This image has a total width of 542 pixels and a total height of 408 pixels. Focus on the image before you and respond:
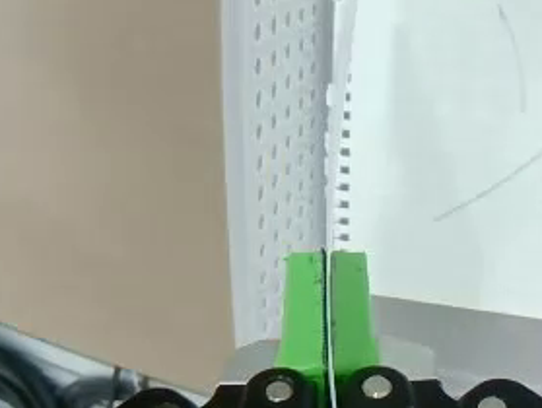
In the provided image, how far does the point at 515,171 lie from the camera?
0.277 meters

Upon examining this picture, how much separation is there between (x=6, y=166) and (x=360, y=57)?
22.4cm

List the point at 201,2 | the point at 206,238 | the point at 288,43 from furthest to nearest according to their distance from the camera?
the point at 206,238 > the point at 201,2 > the point at 288,43

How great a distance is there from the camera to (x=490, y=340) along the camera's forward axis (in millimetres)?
315

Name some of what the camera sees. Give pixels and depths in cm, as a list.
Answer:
- white paper sheet (350, 24): 27.5 cm
- white perforated basket (271, 43): 24.3 cm

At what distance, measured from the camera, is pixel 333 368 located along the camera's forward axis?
4.61 inches

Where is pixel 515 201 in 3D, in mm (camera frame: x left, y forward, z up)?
(-101, 282, 0)

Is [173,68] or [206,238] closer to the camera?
[173,68]

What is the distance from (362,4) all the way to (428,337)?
158mm

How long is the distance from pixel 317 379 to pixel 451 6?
0.620 feet

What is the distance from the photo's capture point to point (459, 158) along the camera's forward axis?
0.284 meters

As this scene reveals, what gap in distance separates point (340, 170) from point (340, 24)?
64mm

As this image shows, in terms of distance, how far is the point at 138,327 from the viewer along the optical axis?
1.317 feet

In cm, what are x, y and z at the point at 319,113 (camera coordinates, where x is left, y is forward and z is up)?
(-2.0, 29.6, 3.8)

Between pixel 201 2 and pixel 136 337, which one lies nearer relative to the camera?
pixel 201 2

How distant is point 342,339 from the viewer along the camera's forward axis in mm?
124

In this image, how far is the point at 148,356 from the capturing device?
409 millimetres

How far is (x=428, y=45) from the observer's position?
27.0 cm
